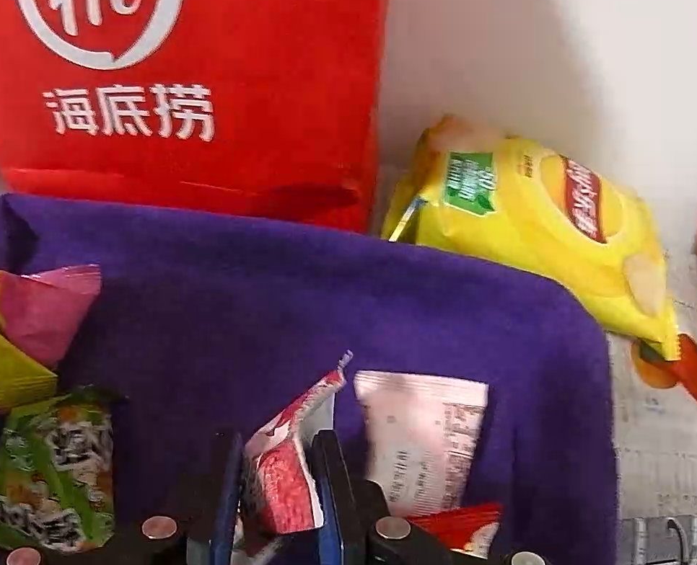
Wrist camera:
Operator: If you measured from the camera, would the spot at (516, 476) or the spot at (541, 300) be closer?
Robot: spot at (516, 476)
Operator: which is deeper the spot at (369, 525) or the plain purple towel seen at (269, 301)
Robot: plain purple towel seen at (269, 301)
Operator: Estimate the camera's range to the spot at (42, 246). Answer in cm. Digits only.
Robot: 21.9
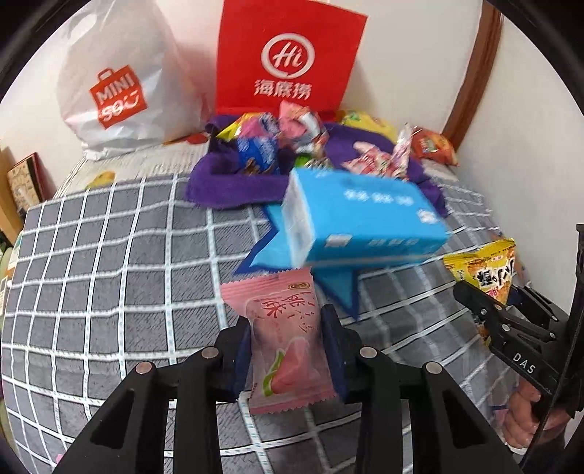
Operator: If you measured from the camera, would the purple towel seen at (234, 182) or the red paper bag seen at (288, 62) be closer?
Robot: purple towel
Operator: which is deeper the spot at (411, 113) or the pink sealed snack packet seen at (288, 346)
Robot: spot at (411, 113)
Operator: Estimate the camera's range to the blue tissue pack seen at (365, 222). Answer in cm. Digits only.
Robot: 16.7
